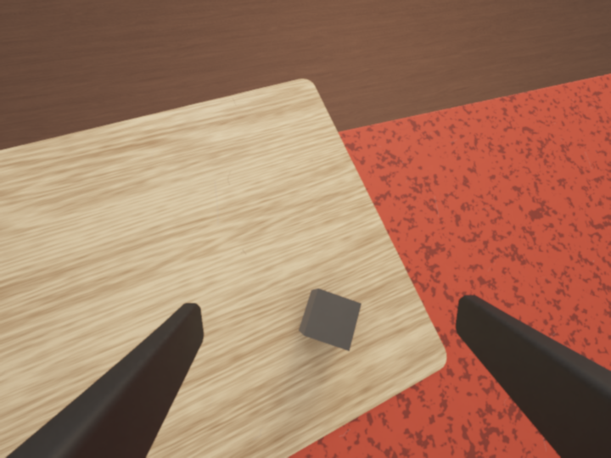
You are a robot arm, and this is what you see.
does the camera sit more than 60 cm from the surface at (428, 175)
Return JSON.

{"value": false}

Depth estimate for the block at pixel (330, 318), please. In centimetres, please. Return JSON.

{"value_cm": 17.5}

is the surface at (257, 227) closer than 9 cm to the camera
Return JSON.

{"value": false}

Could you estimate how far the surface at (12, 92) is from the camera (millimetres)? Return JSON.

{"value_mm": 1144}

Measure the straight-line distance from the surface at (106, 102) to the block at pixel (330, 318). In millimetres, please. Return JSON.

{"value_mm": 1510}

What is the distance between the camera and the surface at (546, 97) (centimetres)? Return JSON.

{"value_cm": 30.3}

